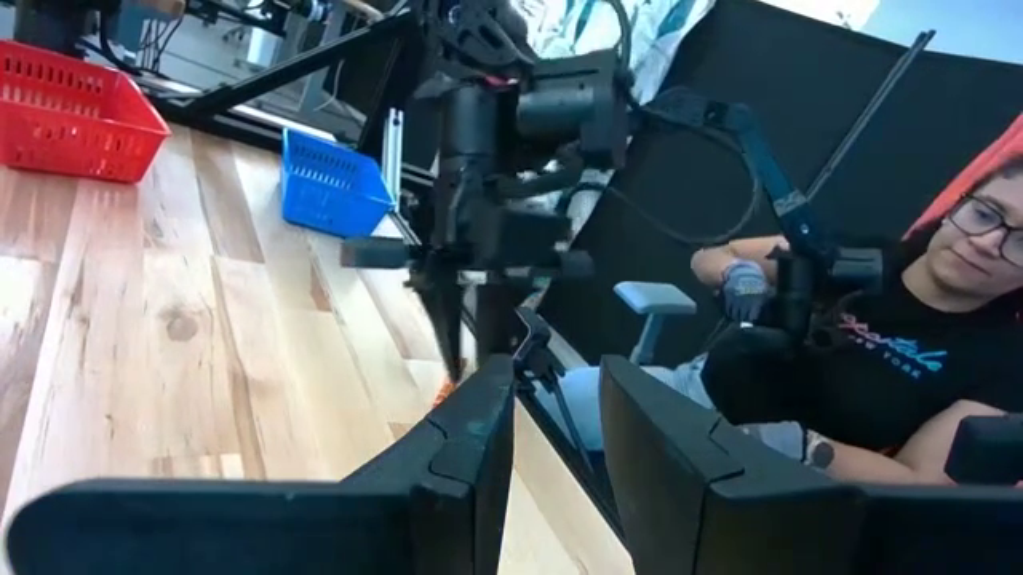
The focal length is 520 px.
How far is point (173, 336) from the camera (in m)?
0.327
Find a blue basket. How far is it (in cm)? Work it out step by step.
Pixel: (336, 198)
Edges: (282, 173), (392, 205)
Apparent size = sqrt((392 - 282)^2 + (205 - 173)^2) = 115 px
True size: about 11.1 cm
Depth = focal length * true size / apparent size = 520 * 11.1 / 115 = 50.2 cm
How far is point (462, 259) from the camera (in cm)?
36.4
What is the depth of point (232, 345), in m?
0.346
